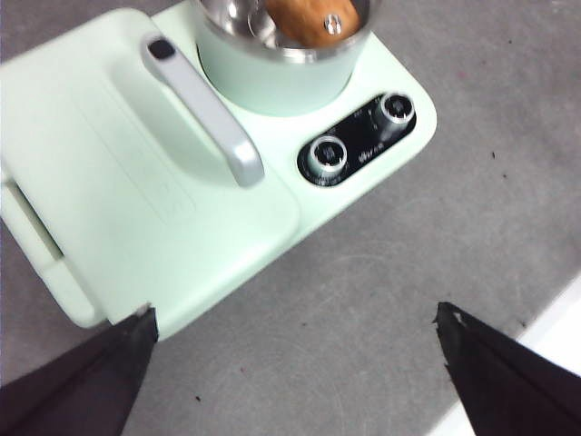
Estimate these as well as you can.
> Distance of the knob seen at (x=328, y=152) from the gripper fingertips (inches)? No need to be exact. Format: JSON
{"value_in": 10}
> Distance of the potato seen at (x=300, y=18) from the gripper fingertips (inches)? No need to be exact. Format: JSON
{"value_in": 11}
